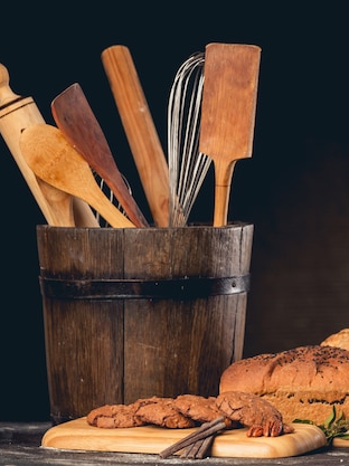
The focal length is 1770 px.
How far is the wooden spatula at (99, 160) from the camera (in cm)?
395.8
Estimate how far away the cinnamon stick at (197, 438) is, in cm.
346.8
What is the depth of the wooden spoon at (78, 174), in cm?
393.2
